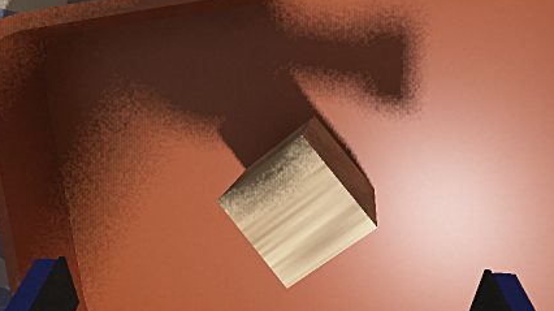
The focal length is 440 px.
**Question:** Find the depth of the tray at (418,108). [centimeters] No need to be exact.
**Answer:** Approximately 21 cm.

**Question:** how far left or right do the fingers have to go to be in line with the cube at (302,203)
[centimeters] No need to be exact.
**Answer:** 1 cm to the right.

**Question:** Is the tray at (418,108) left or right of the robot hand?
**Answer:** Right.

